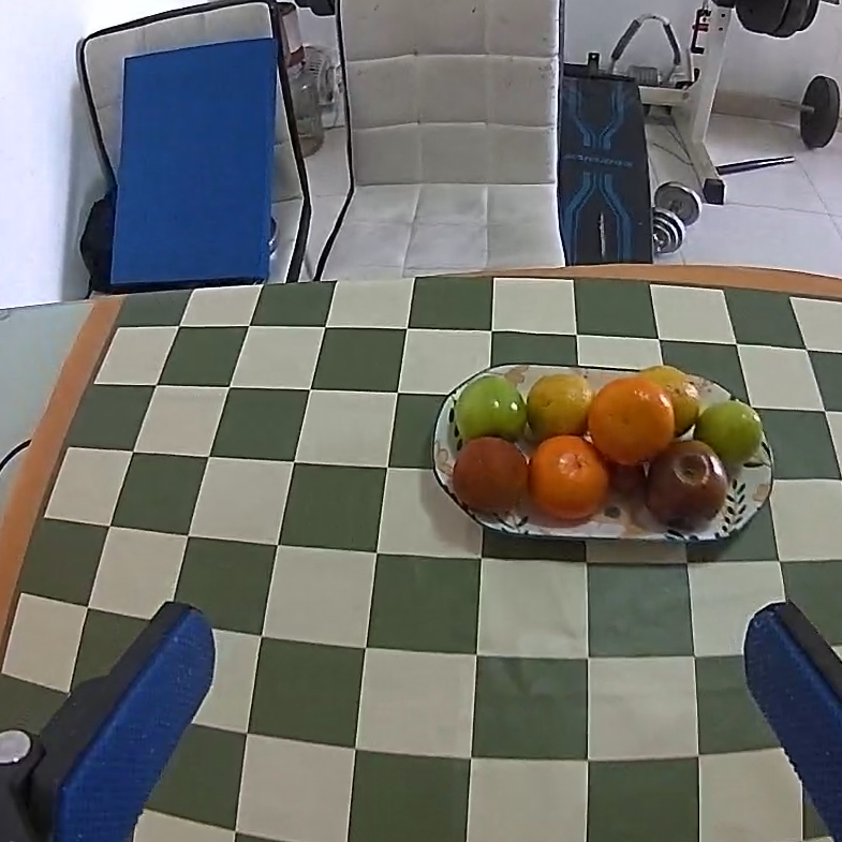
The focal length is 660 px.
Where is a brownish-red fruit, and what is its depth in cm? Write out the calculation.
Position in the image: (490, 473)
Edges: (489, 437), (489, 515)
Apparent size = 515 − 437 = 78 px
Physical size ≈ 5.6 cm
Distance from the camera = focal length × physical size / apparent size = 660 × 5.6 / 78 = 47.4 cm
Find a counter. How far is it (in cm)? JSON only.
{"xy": [365, 653], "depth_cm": 44.0}
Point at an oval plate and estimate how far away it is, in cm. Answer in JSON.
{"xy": [741, 508], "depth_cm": 48.0}
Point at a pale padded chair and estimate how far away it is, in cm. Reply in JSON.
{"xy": [451, 138], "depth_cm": 114.5}
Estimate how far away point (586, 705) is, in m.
0.418
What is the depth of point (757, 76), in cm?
217.8
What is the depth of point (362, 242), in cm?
112.9
